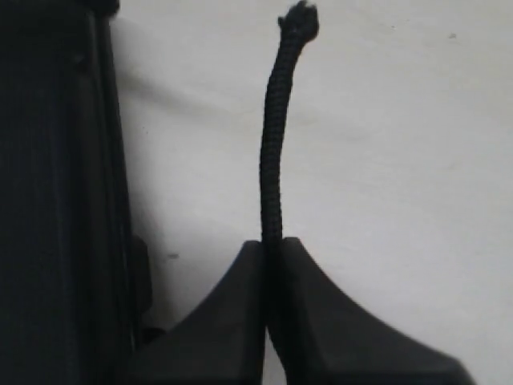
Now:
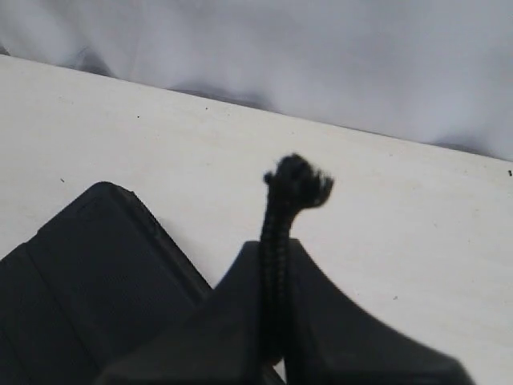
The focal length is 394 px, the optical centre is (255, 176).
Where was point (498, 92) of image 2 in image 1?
out of view
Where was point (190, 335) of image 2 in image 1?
on the gripper
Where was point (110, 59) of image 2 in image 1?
out of view
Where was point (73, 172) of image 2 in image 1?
out of view
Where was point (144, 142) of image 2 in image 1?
out of view
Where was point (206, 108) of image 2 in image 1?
out of view
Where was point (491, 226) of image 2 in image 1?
out of view
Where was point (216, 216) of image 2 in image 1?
out of view
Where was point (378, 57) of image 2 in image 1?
out of view
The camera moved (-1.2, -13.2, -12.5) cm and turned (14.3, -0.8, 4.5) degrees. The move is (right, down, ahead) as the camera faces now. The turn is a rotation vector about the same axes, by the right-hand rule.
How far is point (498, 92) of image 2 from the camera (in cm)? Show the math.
Same point in image 1: out of view, so can't triangulate
Estimated depth: about 34.1 cm
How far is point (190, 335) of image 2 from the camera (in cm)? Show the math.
Same point in image 1: it moves with the camera, so can't triangulate
Estimated depth: about 6.7 cm
